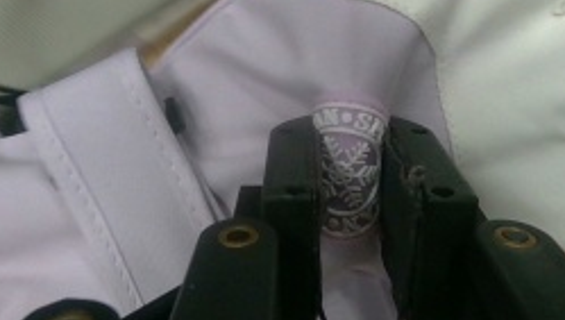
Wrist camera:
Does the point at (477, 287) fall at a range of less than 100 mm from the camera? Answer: yes
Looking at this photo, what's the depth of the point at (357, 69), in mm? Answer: I'd estimate 124 mm.
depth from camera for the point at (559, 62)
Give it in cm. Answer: I'd say 15.3 cm.
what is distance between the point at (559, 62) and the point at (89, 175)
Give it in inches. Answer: About 5.6 in, straight-line.
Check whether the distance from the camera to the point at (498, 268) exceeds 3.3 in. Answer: no
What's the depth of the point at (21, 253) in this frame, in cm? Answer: I'd estimate 14.2 cm.
